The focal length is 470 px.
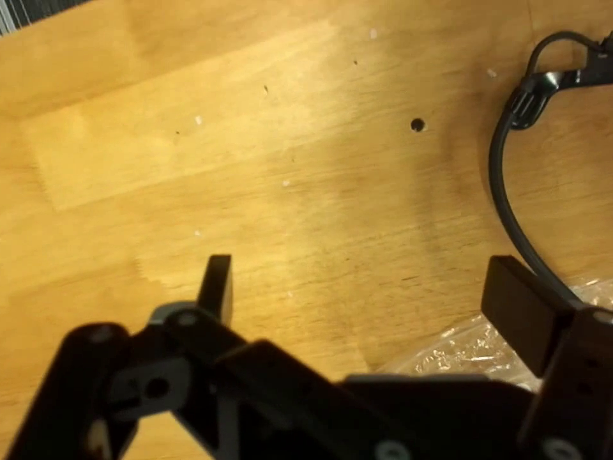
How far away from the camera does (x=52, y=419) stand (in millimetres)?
79

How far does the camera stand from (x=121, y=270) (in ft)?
1.327

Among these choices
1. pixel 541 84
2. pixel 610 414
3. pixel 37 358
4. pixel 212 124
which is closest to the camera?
pixel 610 414

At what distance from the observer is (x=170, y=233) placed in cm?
39.0

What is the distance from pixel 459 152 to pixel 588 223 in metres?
0.100

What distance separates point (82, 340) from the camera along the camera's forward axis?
100mm

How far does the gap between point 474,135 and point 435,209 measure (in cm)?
5.8

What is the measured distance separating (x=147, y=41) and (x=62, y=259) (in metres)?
0.206

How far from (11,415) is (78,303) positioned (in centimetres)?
15.5

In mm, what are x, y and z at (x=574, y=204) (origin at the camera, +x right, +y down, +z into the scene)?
(184, -17, 336)

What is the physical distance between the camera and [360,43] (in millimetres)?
338

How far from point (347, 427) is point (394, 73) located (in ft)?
1.007

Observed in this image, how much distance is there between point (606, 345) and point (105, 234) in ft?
1.253

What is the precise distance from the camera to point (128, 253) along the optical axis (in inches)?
15.74

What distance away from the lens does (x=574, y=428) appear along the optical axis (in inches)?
2.93

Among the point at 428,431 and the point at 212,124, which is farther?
the point at 212,124

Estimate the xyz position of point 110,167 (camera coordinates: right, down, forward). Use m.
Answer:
(-0.166, -0.053, 0.388)

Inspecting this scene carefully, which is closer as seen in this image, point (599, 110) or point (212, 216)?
point (599, 110)

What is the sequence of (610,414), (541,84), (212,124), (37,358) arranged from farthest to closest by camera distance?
(37,358), (212,124), (541,84), (610,414)

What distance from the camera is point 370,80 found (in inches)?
13.46

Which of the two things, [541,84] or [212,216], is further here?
[212,216]

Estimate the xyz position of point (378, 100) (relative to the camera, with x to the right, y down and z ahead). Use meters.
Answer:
(0.052, -0.094, 0.344)

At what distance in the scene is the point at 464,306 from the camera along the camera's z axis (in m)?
0.360
